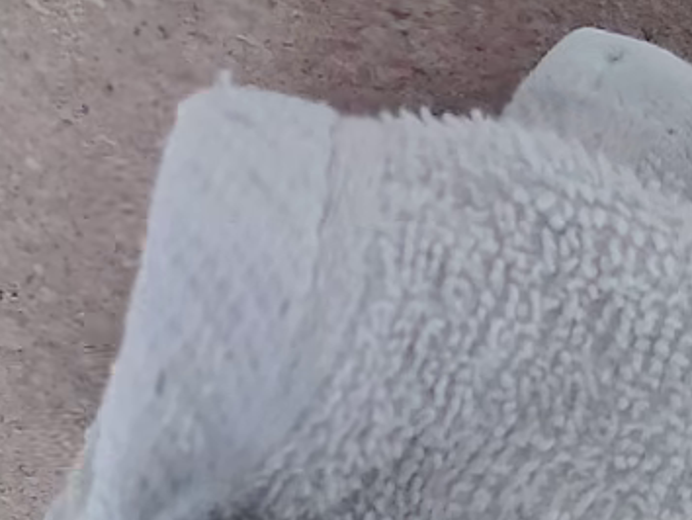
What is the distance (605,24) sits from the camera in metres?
0.127

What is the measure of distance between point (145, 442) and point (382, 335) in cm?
2.5

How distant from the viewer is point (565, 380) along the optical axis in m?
0.110

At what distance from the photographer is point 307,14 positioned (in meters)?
0.127

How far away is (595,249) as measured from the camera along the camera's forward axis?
0.358 ft

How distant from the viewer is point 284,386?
0.101 meters

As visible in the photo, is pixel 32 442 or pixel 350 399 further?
pixel 32 442

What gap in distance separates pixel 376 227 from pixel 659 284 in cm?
3.2

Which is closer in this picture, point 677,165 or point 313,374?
point 313,374

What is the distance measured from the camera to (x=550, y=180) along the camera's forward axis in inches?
4.28

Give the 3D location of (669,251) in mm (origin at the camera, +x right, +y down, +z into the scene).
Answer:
(35, -1, 110)

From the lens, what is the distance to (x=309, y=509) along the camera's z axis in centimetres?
10.2

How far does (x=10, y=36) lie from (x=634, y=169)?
7.8 cm

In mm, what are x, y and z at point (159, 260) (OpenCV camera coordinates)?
(-17, 0, 100)

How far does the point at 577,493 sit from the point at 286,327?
0.125ft

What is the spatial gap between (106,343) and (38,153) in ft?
0.086

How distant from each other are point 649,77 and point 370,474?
0.059 m

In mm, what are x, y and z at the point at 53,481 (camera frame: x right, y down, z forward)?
(-40, 30, 141)

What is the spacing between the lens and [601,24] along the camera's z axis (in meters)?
0.127

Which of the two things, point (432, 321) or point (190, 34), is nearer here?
point (432, 321)

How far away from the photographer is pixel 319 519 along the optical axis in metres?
0.102
